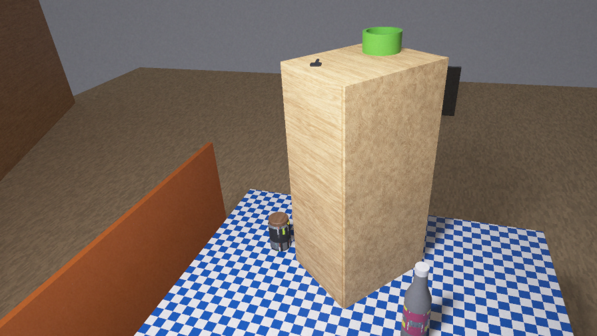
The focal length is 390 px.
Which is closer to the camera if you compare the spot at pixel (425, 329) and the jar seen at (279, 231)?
The spot at pixel (425, 329) is closest.

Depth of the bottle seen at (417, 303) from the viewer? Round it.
Maybe 3 ft.

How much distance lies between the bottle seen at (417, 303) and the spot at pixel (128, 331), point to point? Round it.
Just about 3 ft.

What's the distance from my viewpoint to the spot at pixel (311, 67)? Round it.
3 ft or so.

